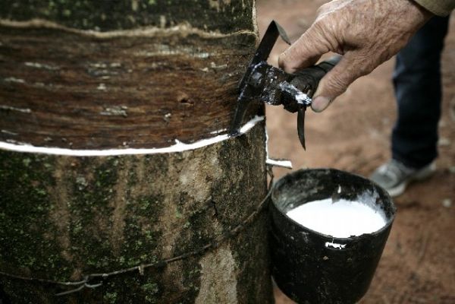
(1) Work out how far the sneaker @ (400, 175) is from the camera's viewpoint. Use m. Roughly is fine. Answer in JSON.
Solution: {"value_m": 1.88}
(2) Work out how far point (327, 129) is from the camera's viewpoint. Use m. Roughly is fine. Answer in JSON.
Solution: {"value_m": 2.32}
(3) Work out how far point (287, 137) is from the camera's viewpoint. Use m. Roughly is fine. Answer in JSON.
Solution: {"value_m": 2.28}
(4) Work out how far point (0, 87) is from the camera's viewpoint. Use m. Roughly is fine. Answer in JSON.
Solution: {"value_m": 0.94}
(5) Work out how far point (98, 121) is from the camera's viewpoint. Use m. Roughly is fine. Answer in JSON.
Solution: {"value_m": 0.95}
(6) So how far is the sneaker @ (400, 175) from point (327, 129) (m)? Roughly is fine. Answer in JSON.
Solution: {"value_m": 0.49}
